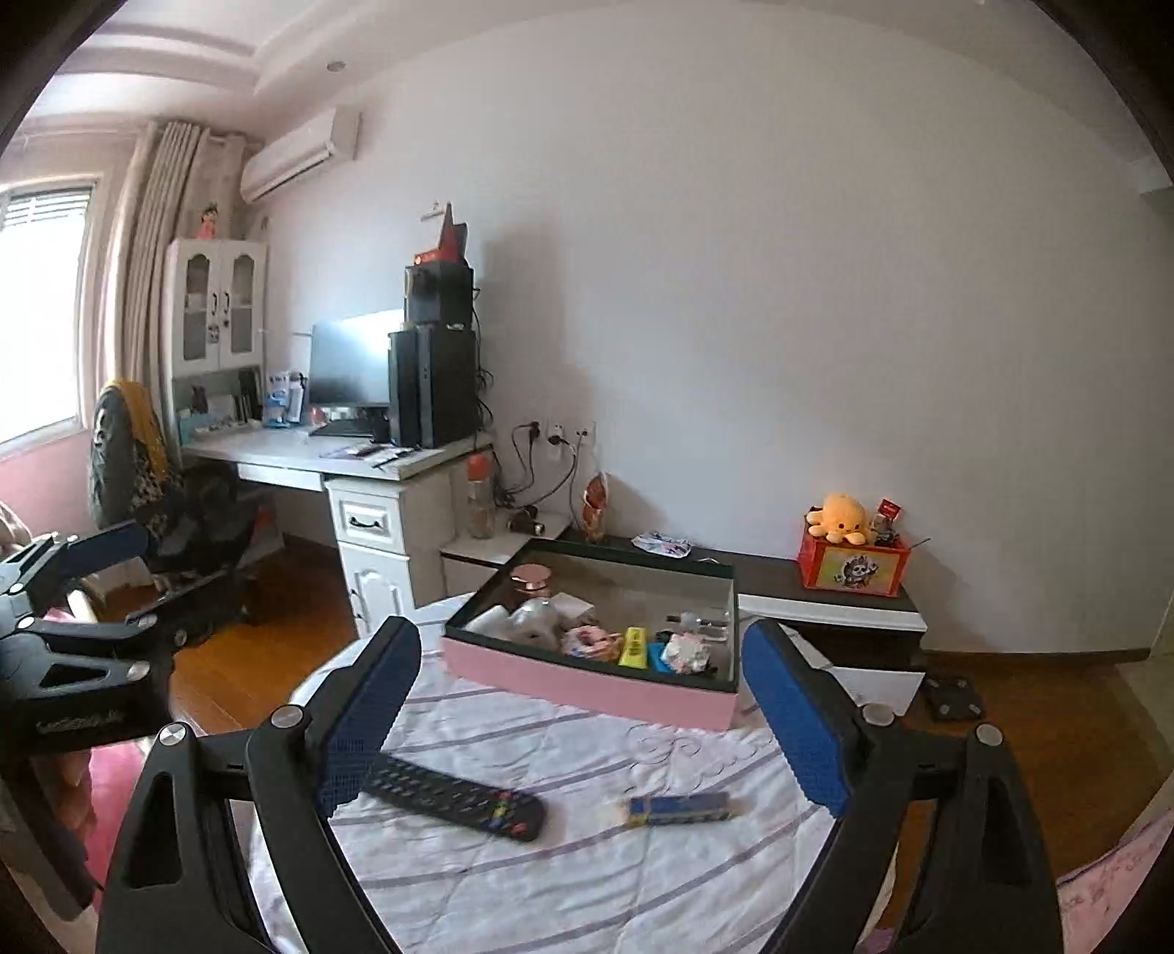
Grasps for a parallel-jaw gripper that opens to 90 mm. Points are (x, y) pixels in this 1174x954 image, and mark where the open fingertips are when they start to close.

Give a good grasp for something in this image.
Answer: [[675, 791], [682, 834]]

